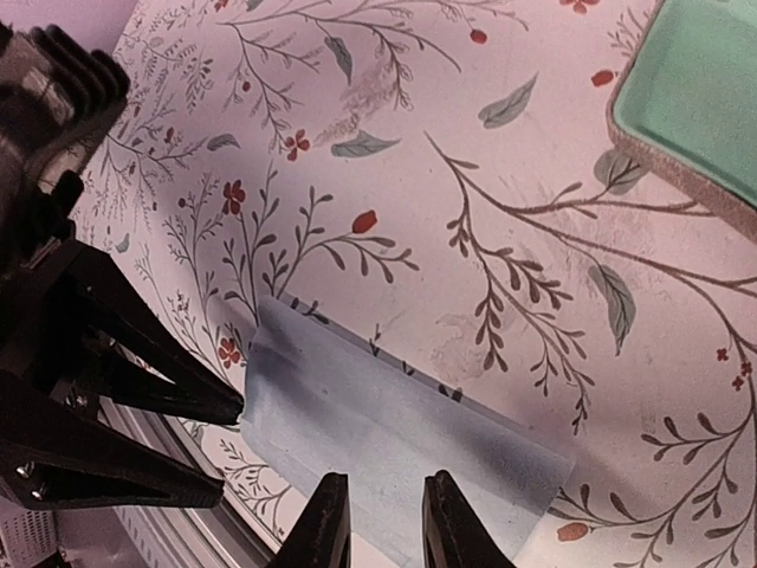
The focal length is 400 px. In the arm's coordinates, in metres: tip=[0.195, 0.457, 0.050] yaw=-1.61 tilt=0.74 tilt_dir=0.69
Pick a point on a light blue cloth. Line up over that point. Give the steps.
Light blue cloth: pixel (329, 408)
Going straight down, the gripper lands at: (448, 443)
Offset right in the picture: about -0.049 m
Offset up in the picture: about 0.007 m
Picture right, in the arm's axes = (cos(yaw), sin(yaw)) = (cos(-1.61), sin(-1.61)) = (-0.039, -0.999)
Picture up, in the arm's axes = (-sin(yaw), cos(yaw)) = (0.999, -0.039)
Move = offset right * picture right + offset up * picture up = -0.049 * (-0.039, -0.999) + 0.007 * (0.999, -0.039) = (0.009, 0.049) m
Goal = tip + move = (0.195, 0.457) + (0.009, 0.049) = (0.204, 0.506) m
Length of the move = sqrt(0.009^2 + 0.049^2) = 0.050 m
Lined up before the move (within 0.02 m)? 0.050 >= 0.02, so no
